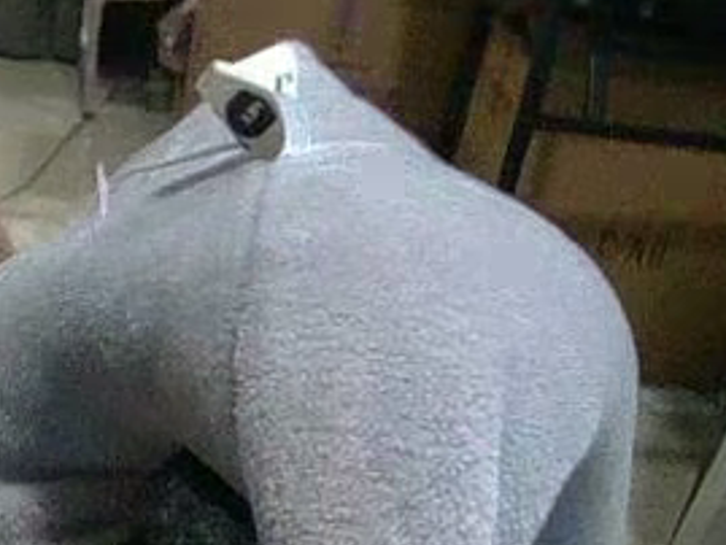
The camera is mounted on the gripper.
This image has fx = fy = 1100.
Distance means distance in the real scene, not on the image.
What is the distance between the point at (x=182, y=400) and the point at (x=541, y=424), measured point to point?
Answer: 0.028m.
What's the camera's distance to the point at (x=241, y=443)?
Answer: 0.073m.
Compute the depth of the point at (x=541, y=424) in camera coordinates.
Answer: 0.074m.
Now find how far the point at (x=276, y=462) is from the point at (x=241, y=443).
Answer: 0.005m.
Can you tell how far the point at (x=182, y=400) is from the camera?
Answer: 0.086m.
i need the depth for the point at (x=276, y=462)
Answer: 0.068m.
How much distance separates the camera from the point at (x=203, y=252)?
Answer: 0.090m.
